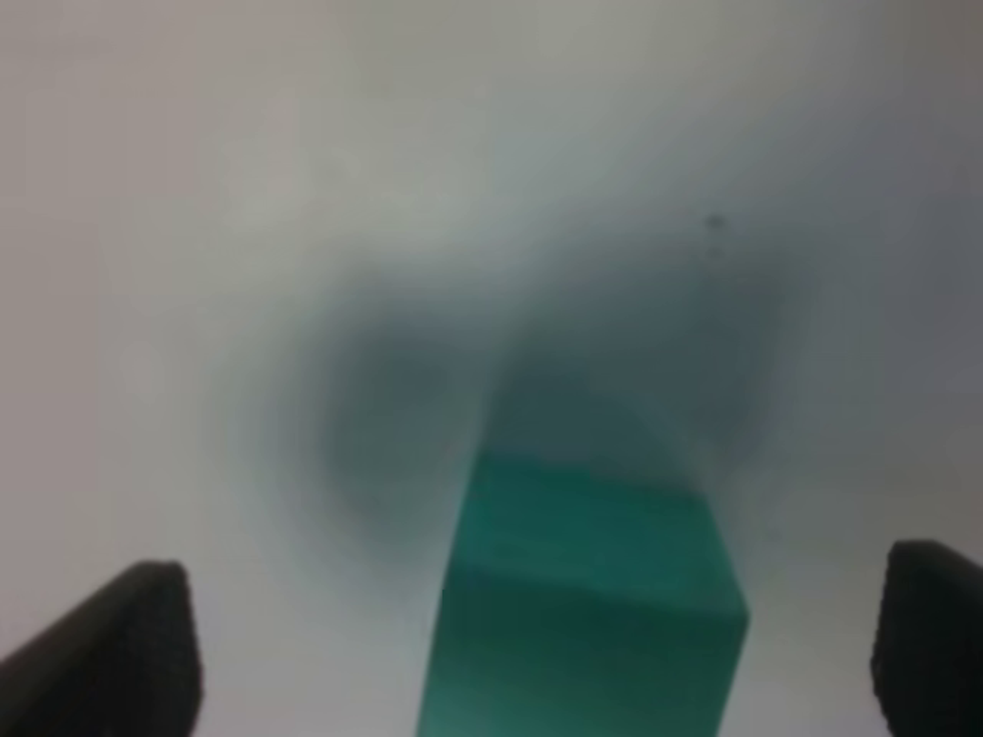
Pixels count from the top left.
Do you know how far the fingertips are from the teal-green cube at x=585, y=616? I estimate 0.9 centimeters.
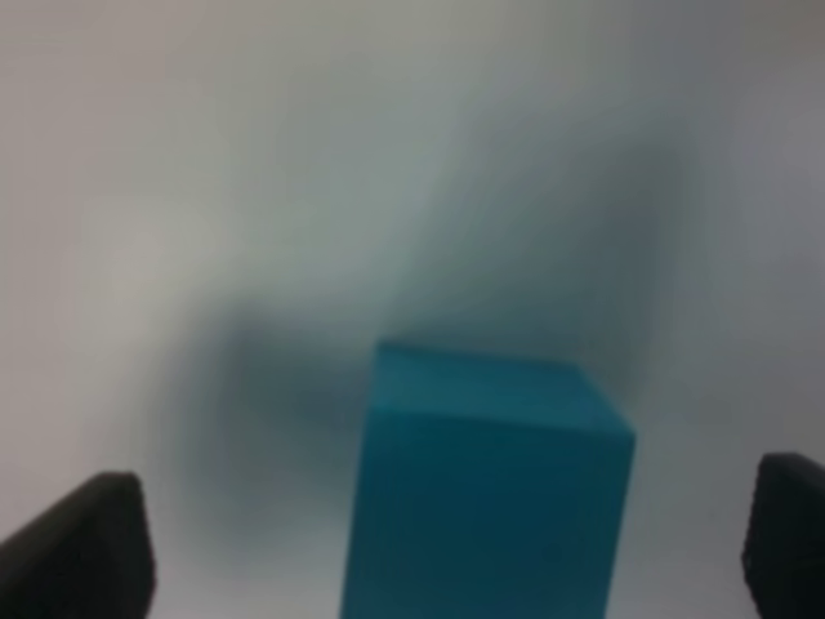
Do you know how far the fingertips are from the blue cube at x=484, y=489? I estimate 1.6 centimeters.
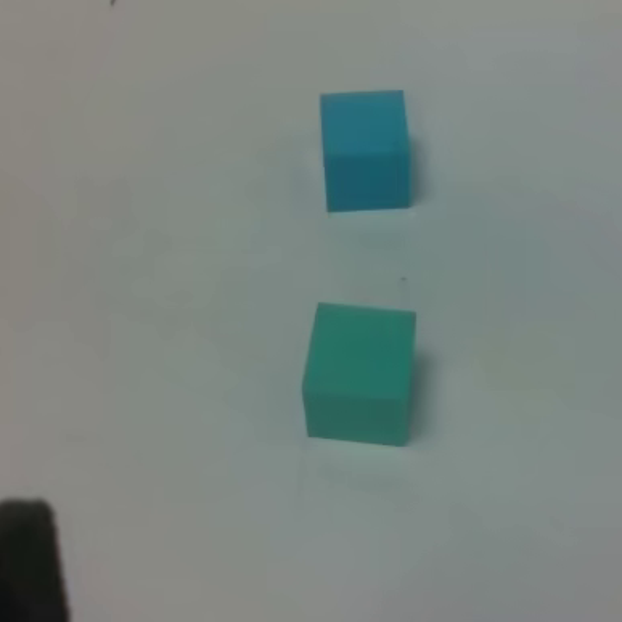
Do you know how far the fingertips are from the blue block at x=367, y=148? I estimate 32.8 centimeters.
